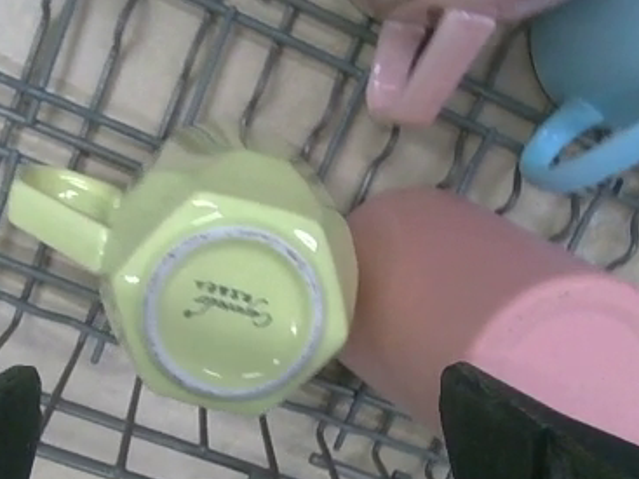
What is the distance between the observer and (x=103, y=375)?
11.61 inches

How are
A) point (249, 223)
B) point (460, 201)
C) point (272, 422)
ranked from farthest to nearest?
point (272, 422) > point (460, 201) > point (249, 223)

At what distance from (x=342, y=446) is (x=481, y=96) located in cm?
16.9

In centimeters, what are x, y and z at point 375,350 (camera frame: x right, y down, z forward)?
(1.8, 3.6, 22.1)

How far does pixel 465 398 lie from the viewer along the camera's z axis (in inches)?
5.21

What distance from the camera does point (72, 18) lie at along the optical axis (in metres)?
0.269

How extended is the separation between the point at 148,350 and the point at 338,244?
0.191 feet

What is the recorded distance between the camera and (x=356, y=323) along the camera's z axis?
23.8 cm

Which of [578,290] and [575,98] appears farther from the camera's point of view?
[575,98]

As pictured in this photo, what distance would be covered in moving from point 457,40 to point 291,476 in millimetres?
208

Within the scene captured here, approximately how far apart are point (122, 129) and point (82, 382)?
0.372ft

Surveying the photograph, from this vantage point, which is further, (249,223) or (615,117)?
(615,117)

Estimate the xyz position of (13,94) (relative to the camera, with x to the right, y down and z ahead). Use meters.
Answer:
(-0.124, -0.059, 0.270)

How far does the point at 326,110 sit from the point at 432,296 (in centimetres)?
12.0

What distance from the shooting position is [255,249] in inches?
6.82

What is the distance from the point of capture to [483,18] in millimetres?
207

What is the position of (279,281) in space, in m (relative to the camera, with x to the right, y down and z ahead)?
(-0.011, 0.011, 0.176)

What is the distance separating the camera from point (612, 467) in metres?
0.089

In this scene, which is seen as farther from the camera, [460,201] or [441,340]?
[460,201]

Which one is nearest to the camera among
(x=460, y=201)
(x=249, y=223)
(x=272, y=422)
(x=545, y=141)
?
(x=249, y=223)

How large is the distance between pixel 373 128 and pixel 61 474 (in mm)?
213

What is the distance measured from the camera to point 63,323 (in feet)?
0.925

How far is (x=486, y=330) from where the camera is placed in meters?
0.170
